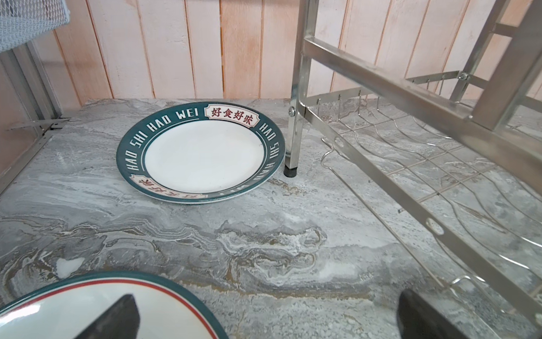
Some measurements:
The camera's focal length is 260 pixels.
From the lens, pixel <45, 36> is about 36 centimetres away.
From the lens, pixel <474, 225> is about 28 centimetres away.
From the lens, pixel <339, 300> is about 21 centimetres away.
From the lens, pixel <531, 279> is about 24 centimetres away.
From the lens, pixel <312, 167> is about 33 centimetres away.
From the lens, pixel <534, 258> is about 25 centimetres away.
